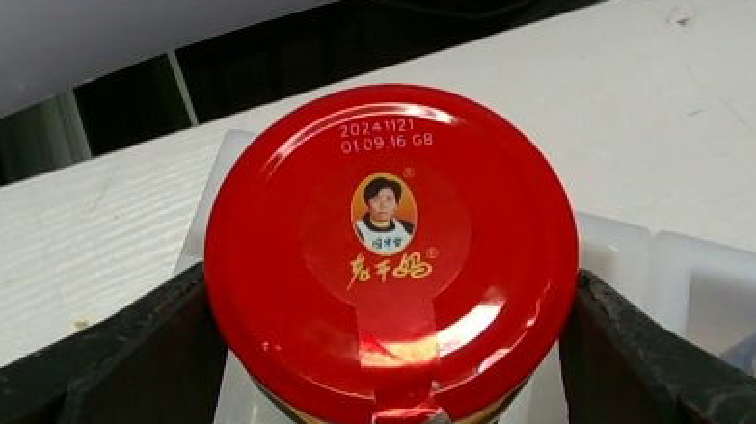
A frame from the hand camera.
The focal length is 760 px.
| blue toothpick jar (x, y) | no blue toothpick jar in this image |
